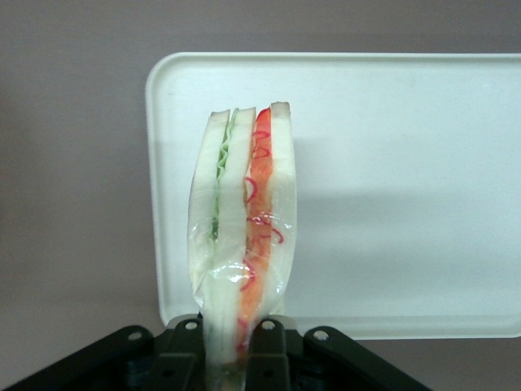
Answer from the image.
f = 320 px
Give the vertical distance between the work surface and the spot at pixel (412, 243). approx. 0.0 cm
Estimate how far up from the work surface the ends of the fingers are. approx. 13.8 cm
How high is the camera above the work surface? approx. 29.0 cm
